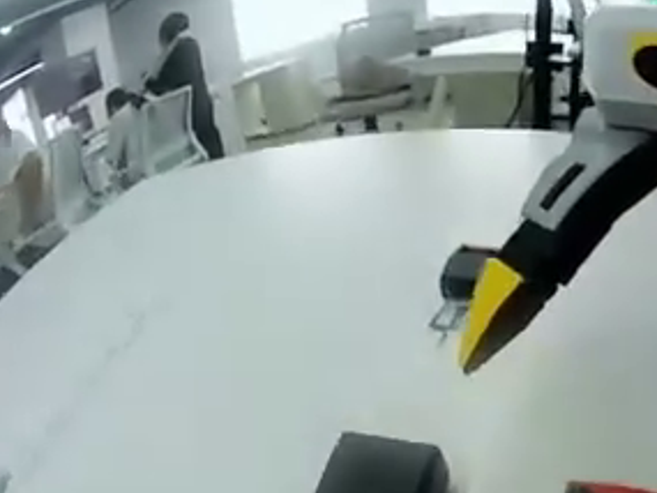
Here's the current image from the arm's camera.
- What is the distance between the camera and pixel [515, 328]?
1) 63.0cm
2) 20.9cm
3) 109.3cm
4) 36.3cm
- 2
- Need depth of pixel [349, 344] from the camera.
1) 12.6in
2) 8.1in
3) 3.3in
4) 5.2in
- 1
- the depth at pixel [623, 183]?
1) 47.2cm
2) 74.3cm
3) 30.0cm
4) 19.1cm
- 4
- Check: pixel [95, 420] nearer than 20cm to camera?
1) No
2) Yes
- 1
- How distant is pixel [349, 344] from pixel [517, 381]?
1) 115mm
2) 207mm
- 1
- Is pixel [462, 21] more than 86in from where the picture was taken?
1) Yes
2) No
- 1
